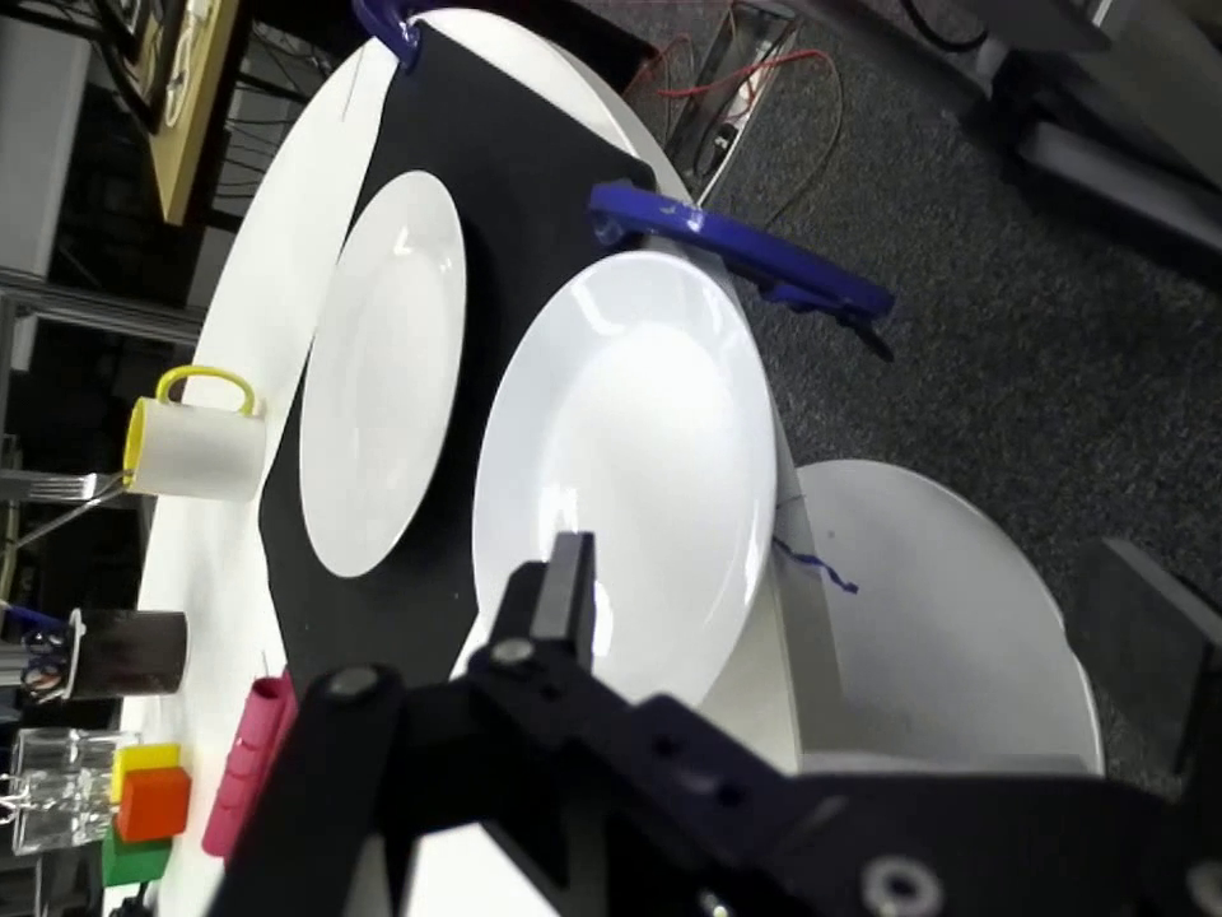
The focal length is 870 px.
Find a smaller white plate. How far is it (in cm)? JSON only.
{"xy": [386, 352], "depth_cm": 53.9}
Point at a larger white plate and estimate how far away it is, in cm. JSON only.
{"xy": [629, 431], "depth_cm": 35.3}
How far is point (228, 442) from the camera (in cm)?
76.0
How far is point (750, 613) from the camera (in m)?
0.265
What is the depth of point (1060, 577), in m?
0.952
